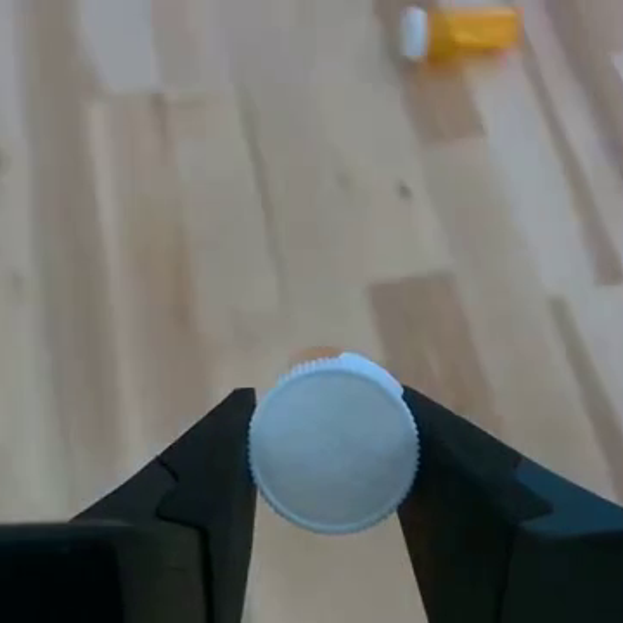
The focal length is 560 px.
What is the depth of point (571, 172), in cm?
30.8
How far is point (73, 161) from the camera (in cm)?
31.9
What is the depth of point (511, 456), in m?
0.075
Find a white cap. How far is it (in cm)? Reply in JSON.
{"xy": [333, 424], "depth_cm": 8.5}
